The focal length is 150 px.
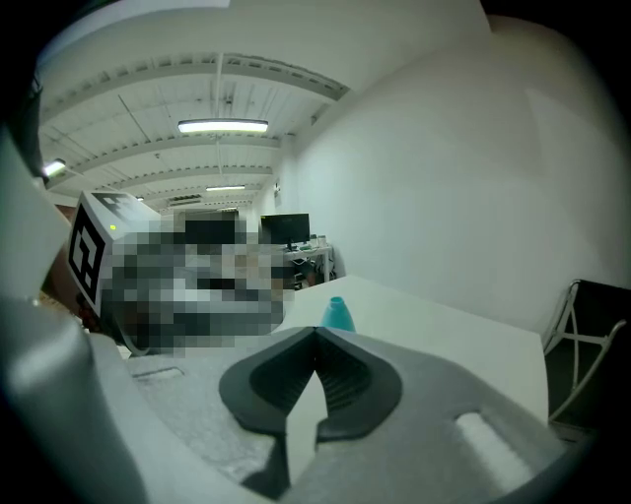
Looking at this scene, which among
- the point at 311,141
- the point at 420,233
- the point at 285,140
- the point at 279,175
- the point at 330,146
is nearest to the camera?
the point at 420,233

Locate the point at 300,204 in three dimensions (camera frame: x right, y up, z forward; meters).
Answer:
(-0.314, 0.896, 2.588)

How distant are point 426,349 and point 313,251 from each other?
1526 mm

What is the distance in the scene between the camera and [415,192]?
3.224ft

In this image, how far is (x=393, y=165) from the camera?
1.078 m

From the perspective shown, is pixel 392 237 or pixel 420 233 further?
pixel 392 237

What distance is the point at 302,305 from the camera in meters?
0.502

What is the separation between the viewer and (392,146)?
1.031 m

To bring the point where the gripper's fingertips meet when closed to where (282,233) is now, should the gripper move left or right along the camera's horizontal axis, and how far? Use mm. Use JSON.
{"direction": "left", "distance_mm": 408}

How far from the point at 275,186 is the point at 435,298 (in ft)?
10.943

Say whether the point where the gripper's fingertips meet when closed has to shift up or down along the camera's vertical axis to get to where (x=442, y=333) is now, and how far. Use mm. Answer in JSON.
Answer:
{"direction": "down", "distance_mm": 147}

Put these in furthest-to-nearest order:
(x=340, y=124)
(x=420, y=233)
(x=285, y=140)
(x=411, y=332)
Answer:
(x=285, y=140), (x=340, y=124), (x=420, y=233), (x=411, y=332)

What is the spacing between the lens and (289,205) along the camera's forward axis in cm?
262.1

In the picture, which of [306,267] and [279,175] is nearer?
[306,267]

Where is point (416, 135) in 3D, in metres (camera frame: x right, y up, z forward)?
(0.768, 0.923, 0.842)

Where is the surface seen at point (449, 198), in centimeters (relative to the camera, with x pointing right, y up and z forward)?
(89.8, 38.0, 78.3)

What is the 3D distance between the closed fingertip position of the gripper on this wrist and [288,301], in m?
0.459

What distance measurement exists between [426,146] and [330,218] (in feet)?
4.353

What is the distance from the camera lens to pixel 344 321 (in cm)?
22.7

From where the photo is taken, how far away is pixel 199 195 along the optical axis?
4.277m

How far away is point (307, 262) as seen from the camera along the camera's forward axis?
2037mm

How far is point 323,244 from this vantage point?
185.3cm

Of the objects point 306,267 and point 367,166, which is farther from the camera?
point 306,267

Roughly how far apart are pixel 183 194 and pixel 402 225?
20.447ft

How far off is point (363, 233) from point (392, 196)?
49.4 cm

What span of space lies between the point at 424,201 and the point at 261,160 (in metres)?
3.866

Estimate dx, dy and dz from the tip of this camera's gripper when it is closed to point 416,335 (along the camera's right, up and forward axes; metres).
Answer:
(0.252, -0.149, 0.194)
